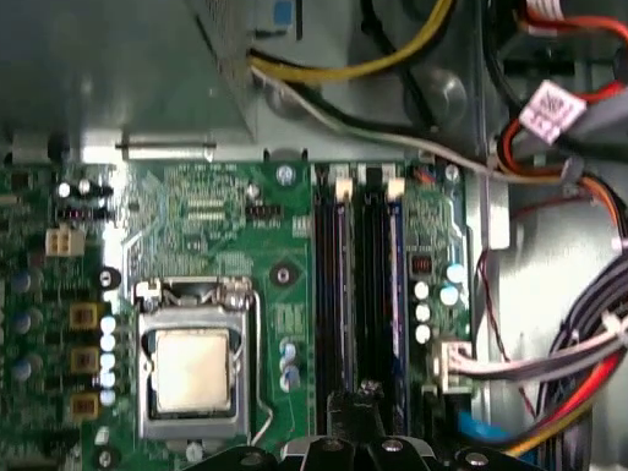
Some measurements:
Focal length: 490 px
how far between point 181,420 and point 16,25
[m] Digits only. 0.158
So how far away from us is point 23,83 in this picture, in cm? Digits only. 13.5
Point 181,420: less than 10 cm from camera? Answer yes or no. no
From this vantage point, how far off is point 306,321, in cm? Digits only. 20.9
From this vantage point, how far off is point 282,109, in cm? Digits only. 22.0
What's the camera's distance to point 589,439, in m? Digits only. 0.157
